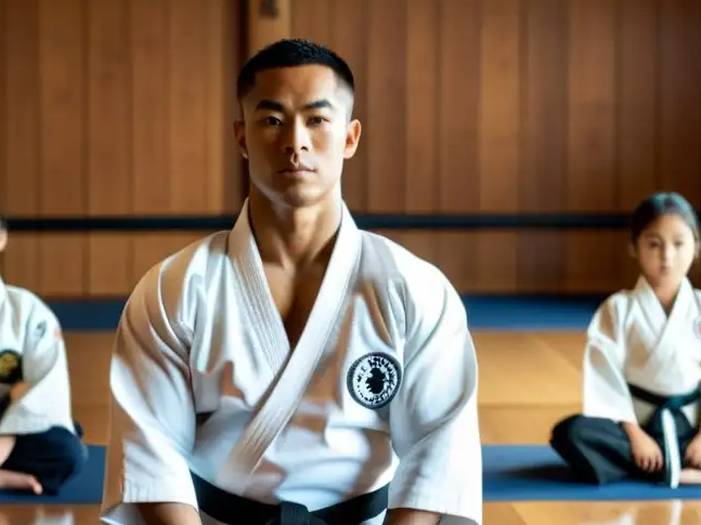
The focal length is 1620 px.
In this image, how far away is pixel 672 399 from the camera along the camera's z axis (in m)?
4.46

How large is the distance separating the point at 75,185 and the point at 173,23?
97cm

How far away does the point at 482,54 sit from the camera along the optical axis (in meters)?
8.43

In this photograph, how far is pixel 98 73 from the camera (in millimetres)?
8287

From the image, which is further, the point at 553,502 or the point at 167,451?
the point at 553,502

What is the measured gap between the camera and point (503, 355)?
21.5 ft

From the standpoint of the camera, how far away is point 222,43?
27.3 ft

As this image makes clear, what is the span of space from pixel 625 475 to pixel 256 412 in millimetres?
2021

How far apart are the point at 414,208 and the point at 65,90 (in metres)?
1.90

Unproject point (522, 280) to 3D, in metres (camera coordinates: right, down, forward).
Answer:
(0.91, 0.10, 8.53)

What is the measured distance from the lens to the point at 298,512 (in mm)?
2642

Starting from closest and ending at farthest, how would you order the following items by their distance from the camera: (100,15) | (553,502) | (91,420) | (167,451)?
1. (167,451)
2. (553,502)
3. (91,420)
4. (100,15)

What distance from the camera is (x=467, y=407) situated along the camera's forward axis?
2706 millimetres

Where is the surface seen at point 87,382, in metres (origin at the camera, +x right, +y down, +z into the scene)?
(-0.97, 0.44, 5.94)

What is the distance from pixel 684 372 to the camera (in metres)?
4.42

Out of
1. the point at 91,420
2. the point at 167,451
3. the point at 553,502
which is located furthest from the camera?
the point at 91,420

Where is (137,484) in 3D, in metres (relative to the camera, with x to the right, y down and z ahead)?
(-0.35, 0.36, 2.62)

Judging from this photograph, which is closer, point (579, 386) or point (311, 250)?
point (311, 250)

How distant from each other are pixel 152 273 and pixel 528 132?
19.4 ft

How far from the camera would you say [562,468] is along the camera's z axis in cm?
458

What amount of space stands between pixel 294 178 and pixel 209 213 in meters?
5.78

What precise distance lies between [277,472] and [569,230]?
236 inches

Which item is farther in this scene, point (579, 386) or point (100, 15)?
point (100, 15)
